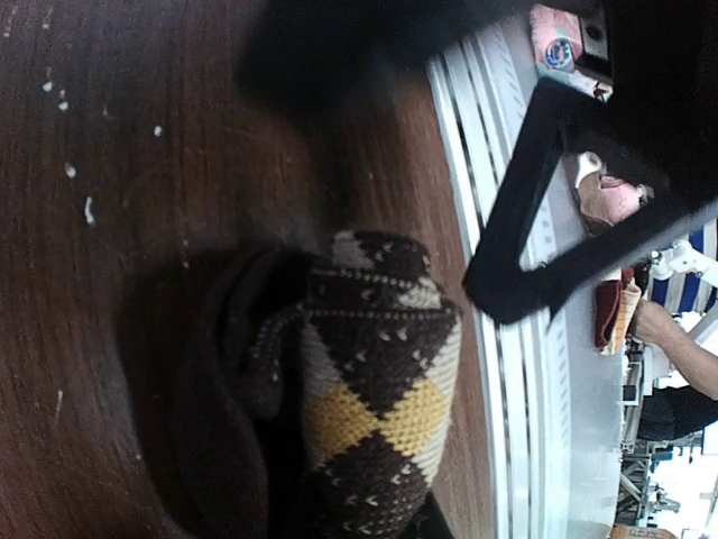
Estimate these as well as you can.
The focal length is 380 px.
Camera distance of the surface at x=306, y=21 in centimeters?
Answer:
10.4
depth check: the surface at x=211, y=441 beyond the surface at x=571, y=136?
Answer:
no
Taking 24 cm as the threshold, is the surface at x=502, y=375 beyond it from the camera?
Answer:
no
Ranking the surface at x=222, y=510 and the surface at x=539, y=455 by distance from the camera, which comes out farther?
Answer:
surface at x=539, y=455
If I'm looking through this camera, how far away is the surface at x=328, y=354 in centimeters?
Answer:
6.2
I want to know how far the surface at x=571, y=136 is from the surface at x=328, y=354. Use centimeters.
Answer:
9.3
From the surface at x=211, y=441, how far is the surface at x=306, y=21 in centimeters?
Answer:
12.3
